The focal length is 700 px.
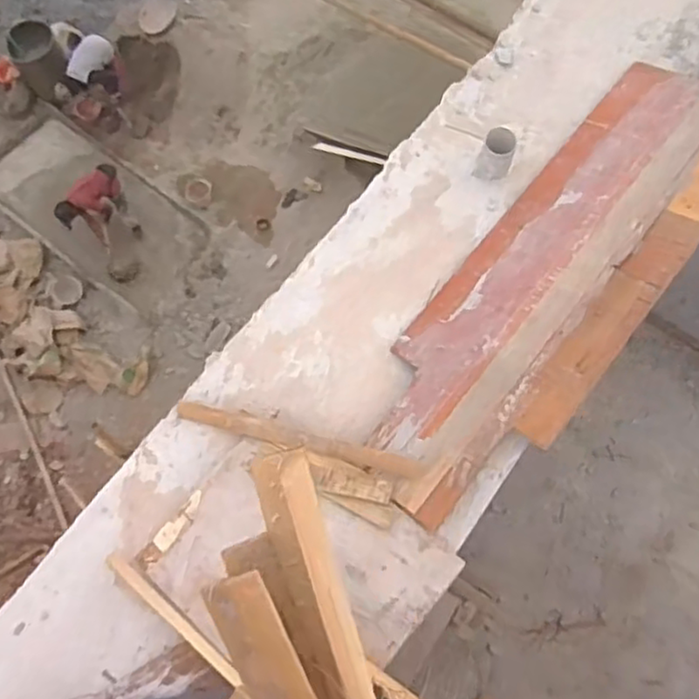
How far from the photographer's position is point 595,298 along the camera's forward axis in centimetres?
137.6

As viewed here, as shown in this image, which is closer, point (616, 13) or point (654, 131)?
point (654, 131)

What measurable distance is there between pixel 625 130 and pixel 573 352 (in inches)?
22.60

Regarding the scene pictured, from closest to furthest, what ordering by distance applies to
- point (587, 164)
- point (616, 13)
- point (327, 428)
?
point (327, 428) → point (587, 164) → point (616, 13)

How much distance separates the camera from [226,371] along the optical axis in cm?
146.7

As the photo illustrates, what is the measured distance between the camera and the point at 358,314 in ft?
4.932

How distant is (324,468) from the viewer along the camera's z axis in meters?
1.328

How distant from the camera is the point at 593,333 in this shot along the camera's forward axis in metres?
1.346

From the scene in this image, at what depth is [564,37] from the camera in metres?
1.688

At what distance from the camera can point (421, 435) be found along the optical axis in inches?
53.05

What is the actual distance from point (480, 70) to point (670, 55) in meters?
0.469

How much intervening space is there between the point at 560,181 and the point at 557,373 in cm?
48.1

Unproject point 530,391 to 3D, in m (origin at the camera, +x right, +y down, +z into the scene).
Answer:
(0.346, 0.080, 1.319)

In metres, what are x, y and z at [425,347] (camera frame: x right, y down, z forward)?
(0.159, -0.004, 1.447)

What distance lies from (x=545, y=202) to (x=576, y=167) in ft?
0.371

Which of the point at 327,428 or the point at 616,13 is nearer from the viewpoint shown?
the point at 327,428

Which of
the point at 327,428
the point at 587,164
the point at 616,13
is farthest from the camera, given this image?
the point at 616,13

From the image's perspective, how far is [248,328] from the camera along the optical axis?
149.2 centimetres

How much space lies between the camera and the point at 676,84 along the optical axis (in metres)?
1.569

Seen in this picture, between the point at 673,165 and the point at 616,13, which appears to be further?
the point at 616,13

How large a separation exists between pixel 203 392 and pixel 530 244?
75.6 cm

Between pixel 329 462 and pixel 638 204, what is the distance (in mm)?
845

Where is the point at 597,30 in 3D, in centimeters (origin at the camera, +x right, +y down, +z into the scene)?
(61.6, -79.2, 168.6)
